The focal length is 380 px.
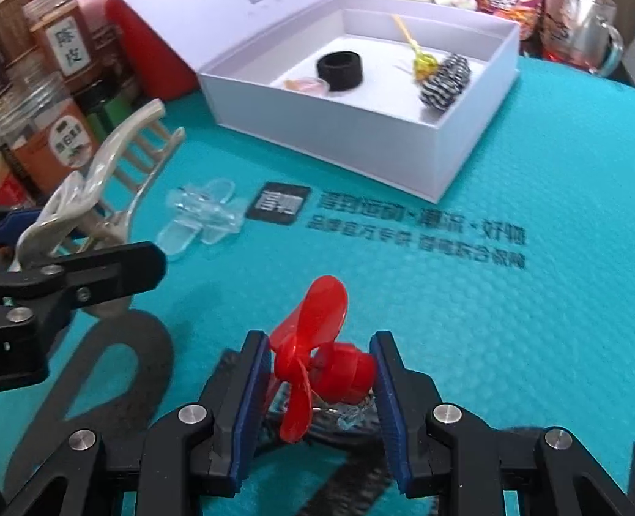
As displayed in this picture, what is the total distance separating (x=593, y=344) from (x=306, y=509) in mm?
166

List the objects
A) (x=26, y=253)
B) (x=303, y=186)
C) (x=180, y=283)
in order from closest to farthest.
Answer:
1. (x=26, y=253)
2. (x=180, y=283)
3. (x=303, y=186)

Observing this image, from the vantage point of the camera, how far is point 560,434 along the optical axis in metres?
0.064

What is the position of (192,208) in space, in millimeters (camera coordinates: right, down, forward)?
(-84, -33, 243)

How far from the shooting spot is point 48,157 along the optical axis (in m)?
0.278

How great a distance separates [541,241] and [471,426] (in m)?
0.175

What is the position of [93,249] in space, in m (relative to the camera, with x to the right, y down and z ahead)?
(-0.079, -0.002, 0.116)

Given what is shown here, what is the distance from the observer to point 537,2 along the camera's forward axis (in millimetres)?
363

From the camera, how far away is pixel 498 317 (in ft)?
0.593

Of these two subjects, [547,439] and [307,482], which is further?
[307,482]

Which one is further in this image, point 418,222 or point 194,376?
point 418,222

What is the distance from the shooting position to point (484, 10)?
392 mm

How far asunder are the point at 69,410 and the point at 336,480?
0.532 feet

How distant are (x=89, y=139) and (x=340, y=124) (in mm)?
256

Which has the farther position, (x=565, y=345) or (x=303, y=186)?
(x=303, y=186)

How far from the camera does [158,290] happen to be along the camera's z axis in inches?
8.94

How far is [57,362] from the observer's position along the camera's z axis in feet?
0.664

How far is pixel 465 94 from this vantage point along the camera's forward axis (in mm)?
210

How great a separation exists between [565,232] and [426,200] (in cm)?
9.7

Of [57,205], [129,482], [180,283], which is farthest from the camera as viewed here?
[180,283]

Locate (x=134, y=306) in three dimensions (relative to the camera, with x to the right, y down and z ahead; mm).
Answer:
(-118, 32, 222)

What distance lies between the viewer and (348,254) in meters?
0.222

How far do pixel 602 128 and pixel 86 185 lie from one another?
0.376 metres
